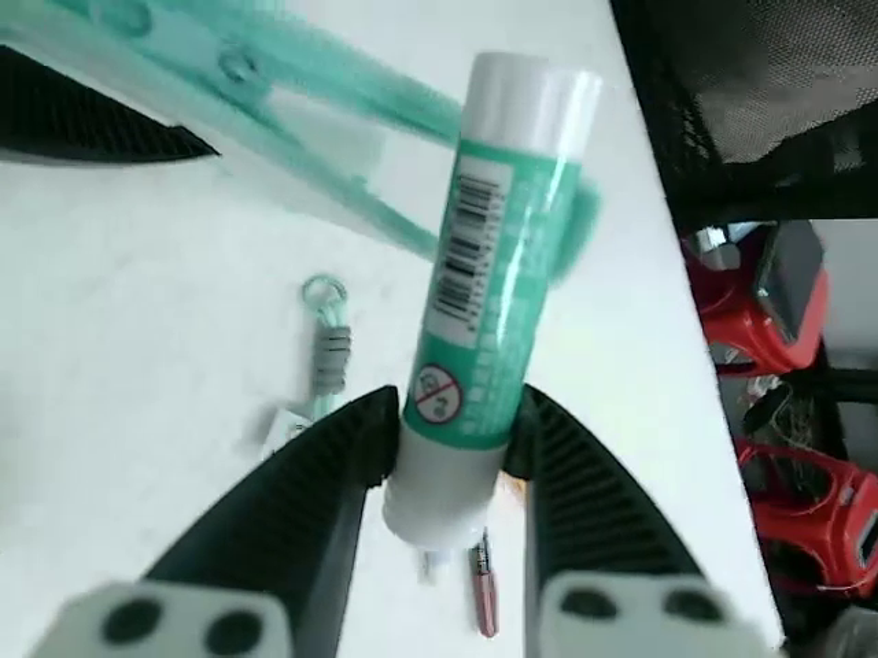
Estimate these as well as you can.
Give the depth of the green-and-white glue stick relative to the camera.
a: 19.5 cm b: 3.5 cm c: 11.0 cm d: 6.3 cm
c
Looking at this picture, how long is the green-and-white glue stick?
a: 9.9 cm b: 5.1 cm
a
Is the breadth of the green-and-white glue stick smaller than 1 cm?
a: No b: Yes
a
